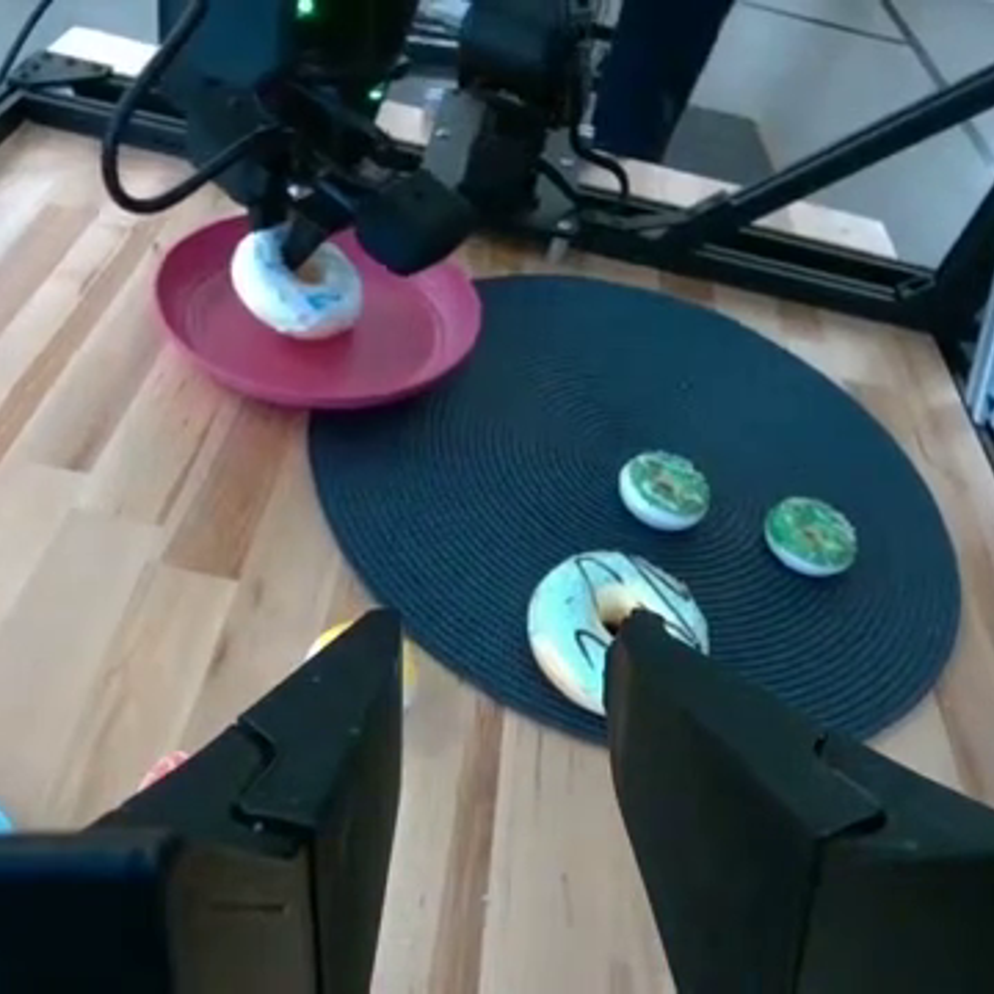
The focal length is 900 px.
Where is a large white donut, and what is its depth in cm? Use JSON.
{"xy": [305, 302], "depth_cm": 51.3}
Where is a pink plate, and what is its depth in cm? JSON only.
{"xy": [410, 340], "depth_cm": 56.7}
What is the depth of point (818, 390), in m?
0.61
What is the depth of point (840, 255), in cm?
72.4
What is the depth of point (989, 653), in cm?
47.9
